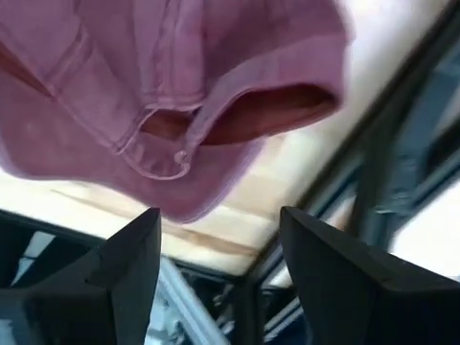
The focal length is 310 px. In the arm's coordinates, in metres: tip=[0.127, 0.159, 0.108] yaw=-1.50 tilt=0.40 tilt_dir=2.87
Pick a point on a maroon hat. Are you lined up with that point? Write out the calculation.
Maroon hat: at (135, 92)
Going straight down, the gripper lands at: (235, 118)
Error right in the image ≈ -0.058 m
Error up in the image ≈ 0.001 m
Image right, in the arm's axes = (cos(yaw), sin(yaw)) = (cos(-1.50), sin(-1.50)) = (0.071, -0.997)
Image up, in the arm's axes = (-sin(yaw), cos(yaw)) = (0.997, 0.071)
Move = error right × image right + error up × image up = -0.058 × (0.071, -0.997) + 0.001 × (0.997, 0.071) = (-0.003, 0.058) m
Target = tip + move = (0.127, 0.159) + (-0.003, 0.058) = (0.124, 0.217) m
Length of the move = √((-0.003)² + 0.058²) = 0.058 m
Lined up (within 0.02 m)? 0.058 ≥ 0.02, so no
